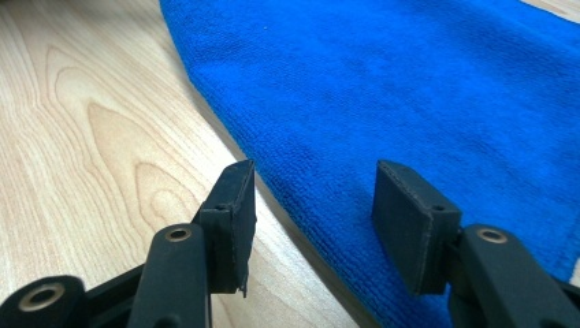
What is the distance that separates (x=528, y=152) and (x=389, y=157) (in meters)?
0.060

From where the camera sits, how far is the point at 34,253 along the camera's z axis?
121 millimetres

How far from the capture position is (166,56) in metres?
0.189

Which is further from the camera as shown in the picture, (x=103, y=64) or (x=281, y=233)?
(x=103, y=64)

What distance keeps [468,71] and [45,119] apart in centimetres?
24.0

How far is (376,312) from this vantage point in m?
0.085

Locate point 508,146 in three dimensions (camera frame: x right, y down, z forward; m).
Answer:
(0.096, -0.007, 0.130)

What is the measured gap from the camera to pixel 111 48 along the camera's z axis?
0.195 meters

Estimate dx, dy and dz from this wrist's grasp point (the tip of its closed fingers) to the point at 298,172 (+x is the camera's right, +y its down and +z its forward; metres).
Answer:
(-0.005, -0.003, 0.008)

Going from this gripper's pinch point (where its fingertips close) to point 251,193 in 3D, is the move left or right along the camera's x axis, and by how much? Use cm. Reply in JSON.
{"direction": "left", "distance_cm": 2.0}

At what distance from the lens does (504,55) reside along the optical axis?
17.3 centimetres

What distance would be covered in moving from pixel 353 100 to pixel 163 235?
0.407ft

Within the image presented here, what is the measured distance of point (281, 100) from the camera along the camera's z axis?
0.159 meters

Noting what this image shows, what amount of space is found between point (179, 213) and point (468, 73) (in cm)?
17.4

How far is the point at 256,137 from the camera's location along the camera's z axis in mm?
137

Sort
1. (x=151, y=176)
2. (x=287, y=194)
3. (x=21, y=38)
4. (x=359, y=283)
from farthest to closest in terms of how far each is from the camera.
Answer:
(x=21, y=38)
(x=151, y=176)
(x=287, y=194)
(x=359, y=283)

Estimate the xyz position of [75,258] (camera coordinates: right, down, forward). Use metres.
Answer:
(-0.087, 0.039, 0.120)

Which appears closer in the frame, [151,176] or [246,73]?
[151,176]

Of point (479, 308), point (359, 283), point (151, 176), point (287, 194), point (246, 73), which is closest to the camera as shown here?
point (479, 308)

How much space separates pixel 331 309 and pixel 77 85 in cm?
18.6

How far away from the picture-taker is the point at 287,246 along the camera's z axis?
12.0 cm

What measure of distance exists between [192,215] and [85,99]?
104mm

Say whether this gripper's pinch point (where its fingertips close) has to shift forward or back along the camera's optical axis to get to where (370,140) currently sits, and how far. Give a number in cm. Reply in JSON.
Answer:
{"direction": "forward", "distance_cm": 2.5}

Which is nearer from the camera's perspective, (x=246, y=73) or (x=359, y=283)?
(x=359, y=283)

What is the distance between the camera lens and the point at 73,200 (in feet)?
0.440

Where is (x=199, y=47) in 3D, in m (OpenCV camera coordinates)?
(-0.055, -0.071, 0.180)

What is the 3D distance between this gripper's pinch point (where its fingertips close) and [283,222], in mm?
20
